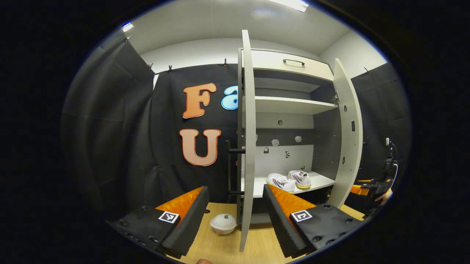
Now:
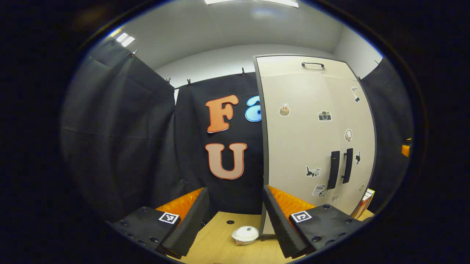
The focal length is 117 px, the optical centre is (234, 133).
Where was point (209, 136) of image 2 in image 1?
[184, 121]
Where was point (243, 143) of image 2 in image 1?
[217, 129]
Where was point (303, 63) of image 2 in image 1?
[284, 60]
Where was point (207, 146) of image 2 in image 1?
[181, 132]
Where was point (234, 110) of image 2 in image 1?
[211, 98]
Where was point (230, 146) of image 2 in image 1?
[204, 132]
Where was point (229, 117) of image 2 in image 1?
[205, 104]
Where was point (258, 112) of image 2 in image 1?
[234, 101]
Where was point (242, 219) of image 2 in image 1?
[217, 207]
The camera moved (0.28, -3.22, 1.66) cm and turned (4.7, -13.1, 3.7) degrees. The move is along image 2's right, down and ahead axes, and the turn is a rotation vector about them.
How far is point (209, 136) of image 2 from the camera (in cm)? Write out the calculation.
Same point in image 1: (184, 121)
Lens distortion: small
Corrected for the turn = (184, 121) rotated by (-4.7, 13.1, -3.7) degrees = (213, 133)
Shift in x = 213 - 209 = 4 px, too small to triangulate
Depth ≈ 89.1 cm
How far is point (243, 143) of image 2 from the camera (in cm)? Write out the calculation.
Same point in image 1: (217, 129)
Lens distortion: small
Corrected for the turn = (217, 129) rotated by (-4.7, 13.1, -3.7) degrees = (244, 139)
Shift in y = 139 - 143 = -4 px, too small to triangulate
Depth ≈ 82.8 cm
